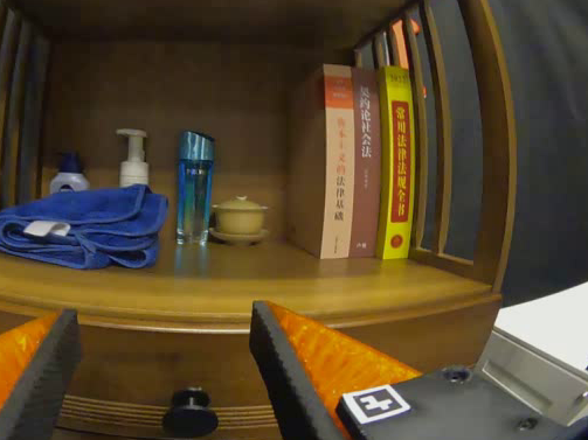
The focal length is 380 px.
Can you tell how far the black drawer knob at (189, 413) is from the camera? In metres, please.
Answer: 0.240 meters or so.
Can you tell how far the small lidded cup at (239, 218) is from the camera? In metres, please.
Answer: 0.564 meters or so.
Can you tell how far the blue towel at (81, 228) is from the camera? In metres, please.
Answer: 0.362 meters or so.
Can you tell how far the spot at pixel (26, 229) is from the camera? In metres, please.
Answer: 0.323 meters or so.
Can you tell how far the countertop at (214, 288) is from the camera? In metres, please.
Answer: 0.355 meters or so.
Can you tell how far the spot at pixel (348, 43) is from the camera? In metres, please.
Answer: 0.643 meters or so.
